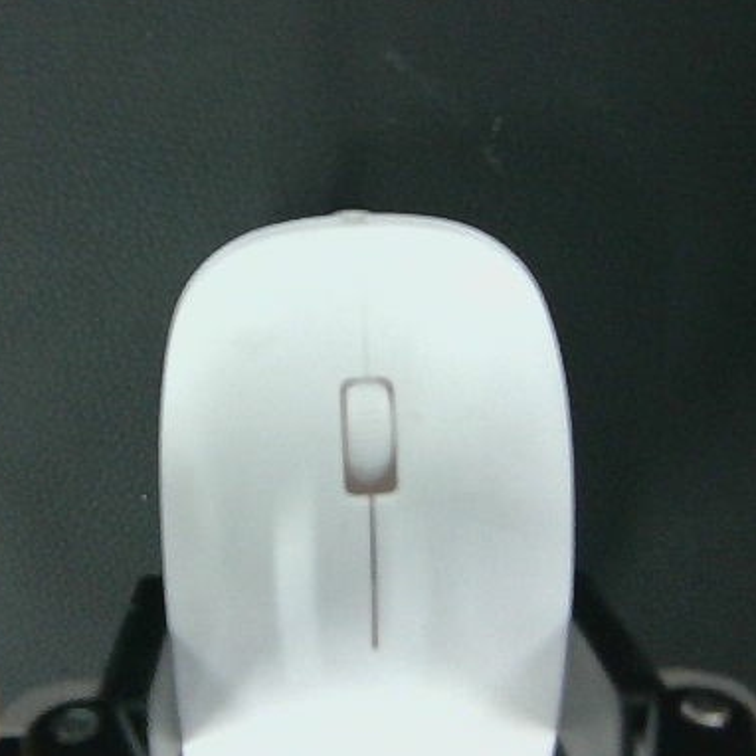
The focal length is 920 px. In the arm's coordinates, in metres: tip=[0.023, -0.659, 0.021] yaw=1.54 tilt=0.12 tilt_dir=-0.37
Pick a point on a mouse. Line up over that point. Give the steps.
Mouse: at (371, 477)
Going straight down, the gripper lands at: (360, 620)
Error right in the picture: about 0.001 m
Error up in the picture: about 0.039 m
Picture right, in the arm's axes = (cos(yaw), sin(yaw)) = (cos(1.54), sin(1.54)) = (0.031, 1.000)
Picture up, in the arm's axes = (-sin(yaw), cos(yaw)) = (-1.000, 0.031)
Move = error right * picture right + error up * picture up = 0.001 * (0.031, 1.000) + 0.039 * (-1.000, 0.031) = (-0.039, 0.002) m
New position = tip + move = (0.023, -0.659) + (-0.039, 0.002) = (-0.016, -0.657) m
Distance to move = sqrt((-0.039)^2 + 0.002^2) = 0.039 m
Lined up before moving (within 0.02 m)? 0.039 >= 0.02, so no
